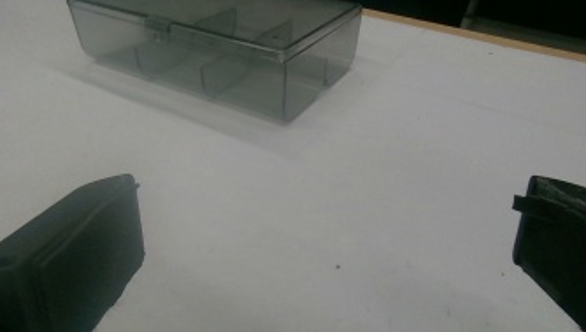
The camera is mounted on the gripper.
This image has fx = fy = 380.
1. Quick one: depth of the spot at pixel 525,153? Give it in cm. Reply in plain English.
23.5 cm from the camera.
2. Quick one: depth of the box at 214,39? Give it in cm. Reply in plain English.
23.0 cm from the camera.
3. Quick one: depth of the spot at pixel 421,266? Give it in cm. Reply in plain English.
16.0 cm from the camera.
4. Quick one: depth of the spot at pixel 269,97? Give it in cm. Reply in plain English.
23.8 cm from the camera.
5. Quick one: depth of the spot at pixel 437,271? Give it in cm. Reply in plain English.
15.8 cm from the camera.
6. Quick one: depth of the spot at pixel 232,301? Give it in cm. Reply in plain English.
14.2 cm from the camera.
